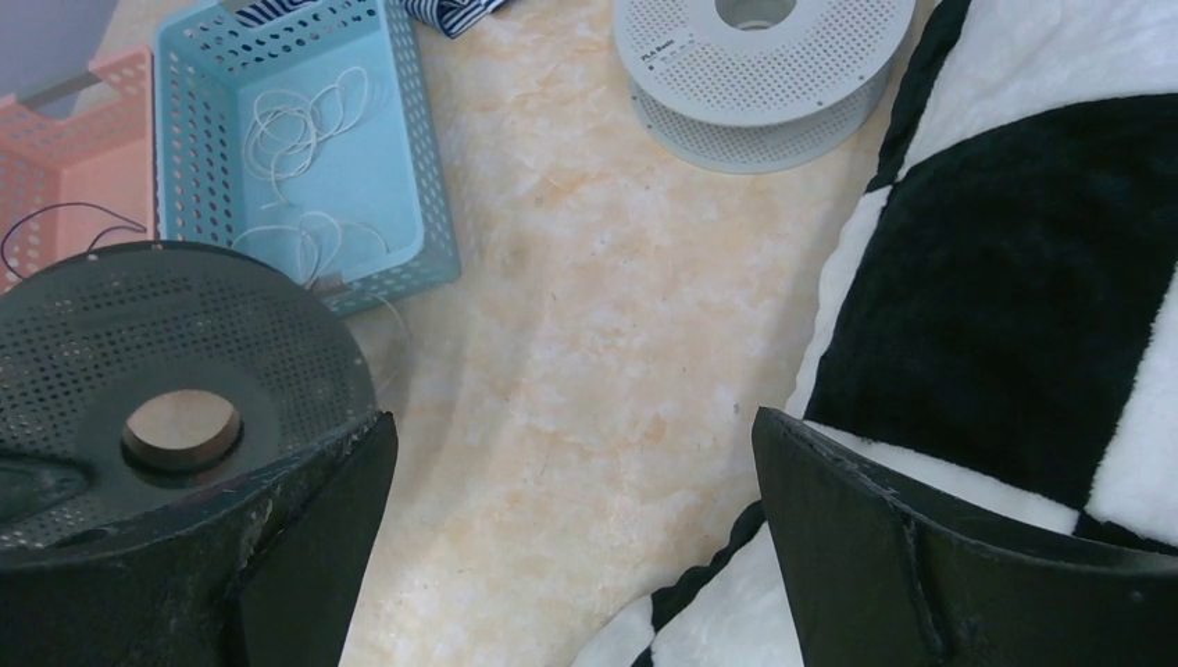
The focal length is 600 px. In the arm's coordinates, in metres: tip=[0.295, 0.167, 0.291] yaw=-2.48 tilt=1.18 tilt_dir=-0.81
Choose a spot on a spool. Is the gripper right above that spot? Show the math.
Spool: pixel (759, 72)
Where the gripper would land: (673, 487)
Gap right in the picture ≈ 0.075 m
Gap up in the picture ≈ 0.259 m
Picture right, in the arm's axes = (cos(yaw), sin(yaw)) = (cos(-2.48), sin(-2.48)) = (-0.789, -0.614)
Picture up, in the arm's axes = (-sin(yaw), cos(yaw)) = (0.614, -0.789)
Move = gap right * picture right + gap up * picture up = 0.075 * (-0.789, -0.614) + 0.259 * (0.614, -0.789) = (0.100, -0.250) m
Goal = tip + move = (0.295, 0.167) + (0.100, -0.250) = (0.395, -0.083) m
Length of the move = sqrt(0.100^2 + (-0.250)^2) = 0.269 m
Lined up (within 0.02 m)? 0.269 >= 0.02, so no
